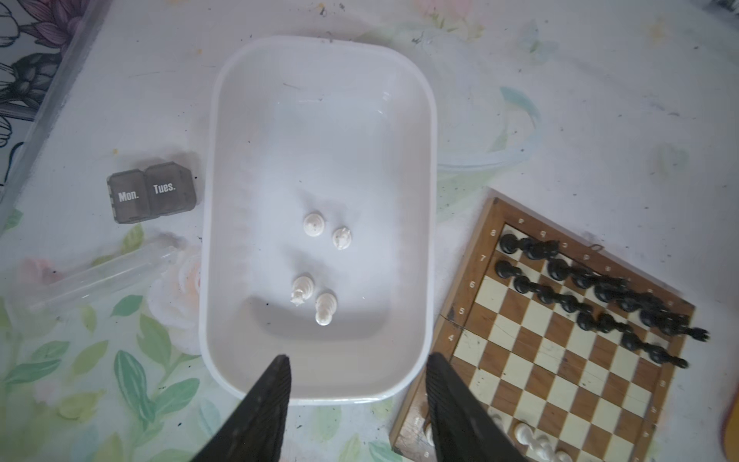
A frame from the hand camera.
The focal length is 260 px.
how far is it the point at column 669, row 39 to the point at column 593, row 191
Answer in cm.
19.2 centimeters
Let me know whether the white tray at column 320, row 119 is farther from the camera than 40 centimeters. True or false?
false
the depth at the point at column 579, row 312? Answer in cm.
25.5 centimeters
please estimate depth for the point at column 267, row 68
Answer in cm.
20.7 centimeters
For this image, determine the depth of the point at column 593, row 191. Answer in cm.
27.9 centimeters
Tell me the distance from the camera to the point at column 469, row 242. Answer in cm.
26.0 centimeters
